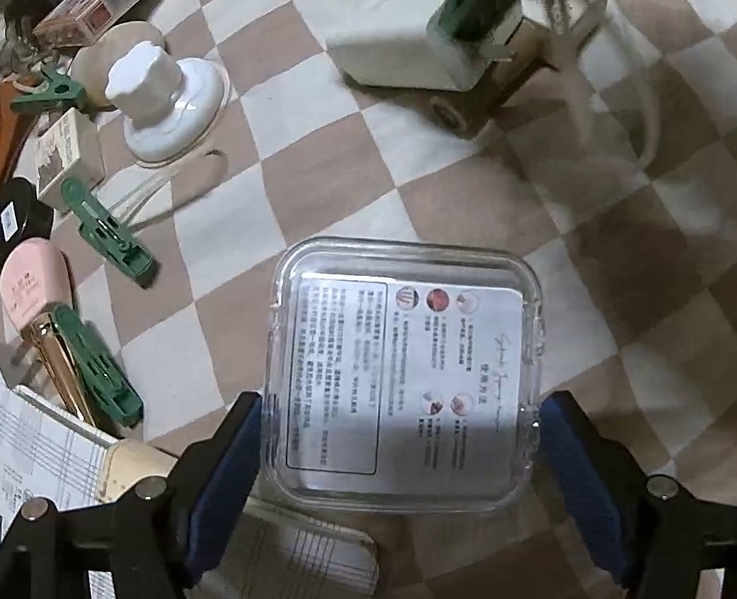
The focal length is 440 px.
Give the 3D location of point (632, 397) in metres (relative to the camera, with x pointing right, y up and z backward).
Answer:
(0.076, -0.029, -0.109)

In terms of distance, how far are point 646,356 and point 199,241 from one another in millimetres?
152

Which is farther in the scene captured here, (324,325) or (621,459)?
(324,325)

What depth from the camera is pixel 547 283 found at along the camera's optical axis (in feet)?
0.395

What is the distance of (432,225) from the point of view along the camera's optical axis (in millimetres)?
131

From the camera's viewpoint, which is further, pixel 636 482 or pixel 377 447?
pixel 377 447

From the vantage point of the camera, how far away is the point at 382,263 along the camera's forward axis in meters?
0.122

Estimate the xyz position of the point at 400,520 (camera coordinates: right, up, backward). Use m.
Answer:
(0.009, -0.066, -0.120)

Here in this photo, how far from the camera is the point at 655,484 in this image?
0.220 ft

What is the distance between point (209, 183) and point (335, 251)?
0.065 metres

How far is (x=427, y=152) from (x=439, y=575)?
13.4 centimetres

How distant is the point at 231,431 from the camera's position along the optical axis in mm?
96

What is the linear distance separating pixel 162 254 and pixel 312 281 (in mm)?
70

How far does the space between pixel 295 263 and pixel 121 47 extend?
6.34 inches

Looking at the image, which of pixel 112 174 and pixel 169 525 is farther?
pixel 112 174

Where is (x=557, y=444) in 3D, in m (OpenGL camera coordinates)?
(0.044, -0.035, -0.094)

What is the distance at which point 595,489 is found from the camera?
72 mm

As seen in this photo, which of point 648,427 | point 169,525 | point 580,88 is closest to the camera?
point 169,525

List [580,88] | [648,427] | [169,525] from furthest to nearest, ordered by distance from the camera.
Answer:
[580,88], [648,427], [169,525]

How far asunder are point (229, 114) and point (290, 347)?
0.327 feet

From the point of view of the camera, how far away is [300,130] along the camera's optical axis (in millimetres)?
147

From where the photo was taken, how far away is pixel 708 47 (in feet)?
0.375

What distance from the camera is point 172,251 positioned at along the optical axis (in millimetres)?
151
